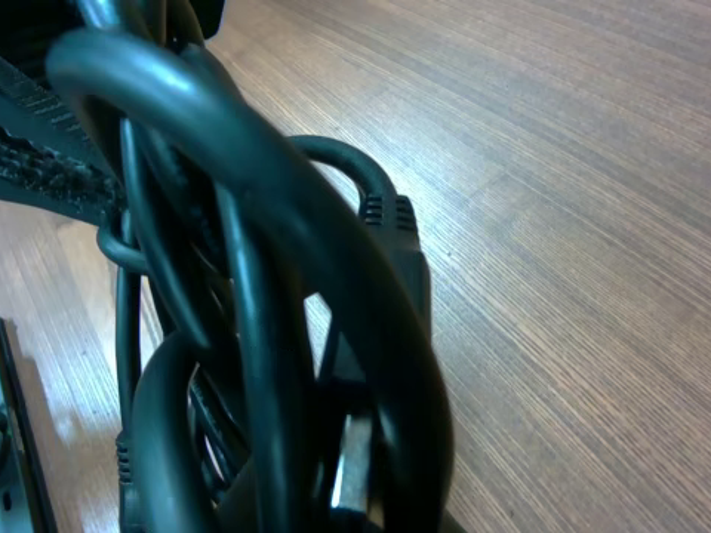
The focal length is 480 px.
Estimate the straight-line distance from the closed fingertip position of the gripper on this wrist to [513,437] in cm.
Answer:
25.2

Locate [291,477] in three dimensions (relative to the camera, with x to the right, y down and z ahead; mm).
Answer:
(-9, 30, 69)

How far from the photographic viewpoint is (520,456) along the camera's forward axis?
0.998 ft

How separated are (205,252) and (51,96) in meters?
0.061

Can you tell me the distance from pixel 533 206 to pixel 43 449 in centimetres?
45.0

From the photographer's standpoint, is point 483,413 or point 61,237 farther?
point 61,237

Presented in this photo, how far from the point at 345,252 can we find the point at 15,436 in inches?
17.05

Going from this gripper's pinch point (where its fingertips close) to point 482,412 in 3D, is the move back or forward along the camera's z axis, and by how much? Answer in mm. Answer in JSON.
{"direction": "forward", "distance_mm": 228}

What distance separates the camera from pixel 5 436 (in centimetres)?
36.9

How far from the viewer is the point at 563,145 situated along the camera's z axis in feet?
1.347

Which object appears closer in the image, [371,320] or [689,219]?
[371,320]

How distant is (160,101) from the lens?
60mm

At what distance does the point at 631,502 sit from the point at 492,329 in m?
0.129

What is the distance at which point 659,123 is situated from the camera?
0.400m

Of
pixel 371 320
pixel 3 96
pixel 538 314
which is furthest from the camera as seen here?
pixel 538 314

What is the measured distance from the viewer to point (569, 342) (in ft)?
1.087

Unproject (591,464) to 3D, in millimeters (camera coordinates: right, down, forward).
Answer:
(142, 120, 294)

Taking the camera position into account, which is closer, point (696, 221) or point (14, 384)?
point (696, 221)

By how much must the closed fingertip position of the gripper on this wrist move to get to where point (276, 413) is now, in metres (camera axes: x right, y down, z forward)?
(-0.008, -0.013, -0.025)

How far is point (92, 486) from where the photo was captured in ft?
1.187

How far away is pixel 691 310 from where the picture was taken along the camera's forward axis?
12.74 inches

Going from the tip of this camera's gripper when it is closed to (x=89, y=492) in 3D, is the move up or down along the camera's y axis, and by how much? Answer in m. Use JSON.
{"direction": "down", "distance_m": 0.140}

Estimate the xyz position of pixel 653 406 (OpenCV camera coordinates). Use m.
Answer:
(0.184, 0.086, 0.301)

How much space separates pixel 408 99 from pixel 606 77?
0.587 feet

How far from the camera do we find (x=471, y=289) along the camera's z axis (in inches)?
14.43

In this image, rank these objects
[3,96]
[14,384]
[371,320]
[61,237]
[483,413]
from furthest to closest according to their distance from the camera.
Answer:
[61,237], [14,384], [483,413], [3,96], [371,320]

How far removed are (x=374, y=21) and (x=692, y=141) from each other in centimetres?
35.3
